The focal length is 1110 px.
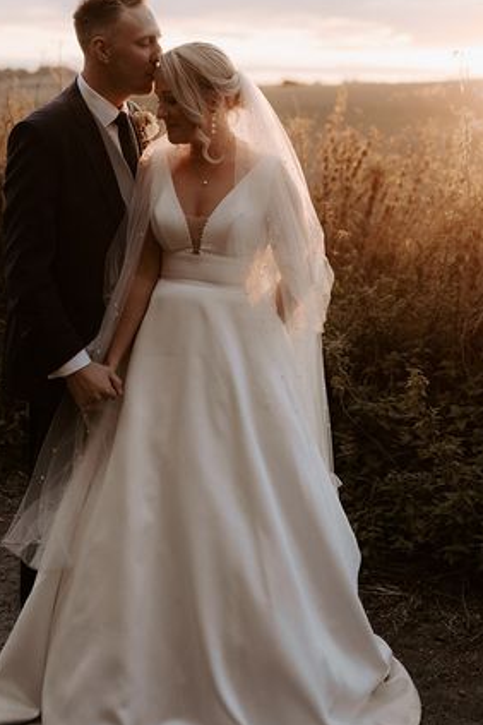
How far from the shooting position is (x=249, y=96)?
11.8 feet

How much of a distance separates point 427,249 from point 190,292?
2.62m

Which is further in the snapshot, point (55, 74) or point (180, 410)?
point (55, 74)

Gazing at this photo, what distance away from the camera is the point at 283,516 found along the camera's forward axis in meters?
3.53

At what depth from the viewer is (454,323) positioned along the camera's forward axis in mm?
5397

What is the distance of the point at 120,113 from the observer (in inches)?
157

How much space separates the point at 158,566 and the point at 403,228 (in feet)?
10.7

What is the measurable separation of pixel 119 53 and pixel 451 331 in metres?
2.32

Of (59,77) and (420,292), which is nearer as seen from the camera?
(420,292)

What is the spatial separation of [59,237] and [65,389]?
1.75 feet

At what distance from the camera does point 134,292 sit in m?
3.65

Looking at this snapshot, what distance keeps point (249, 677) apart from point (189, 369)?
958 millimetres

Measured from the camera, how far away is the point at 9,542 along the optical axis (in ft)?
12.6

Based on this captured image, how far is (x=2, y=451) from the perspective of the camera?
6.22m

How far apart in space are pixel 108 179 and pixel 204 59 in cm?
65

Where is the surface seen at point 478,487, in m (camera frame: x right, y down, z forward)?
(0.99, 0.52, 4.66)

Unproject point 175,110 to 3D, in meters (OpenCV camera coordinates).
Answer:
(-0.21, -0.79, 3.45)

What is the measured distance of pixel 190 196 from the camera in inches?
140

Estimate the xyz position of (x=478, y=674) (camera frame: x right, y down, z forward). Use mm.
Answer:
(857, 1125, 4085)

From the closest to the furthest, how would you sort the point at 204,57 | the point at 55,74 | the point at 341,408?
the point at 204,57 → the point at 341,408 → the point at 55,74

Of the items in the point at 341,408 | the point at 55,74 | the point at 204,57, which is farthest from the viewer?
the point at 55,74

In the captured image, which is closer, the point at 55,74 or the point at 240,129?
the point at 240,129

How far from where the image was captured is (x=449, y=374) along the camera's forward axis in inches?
203
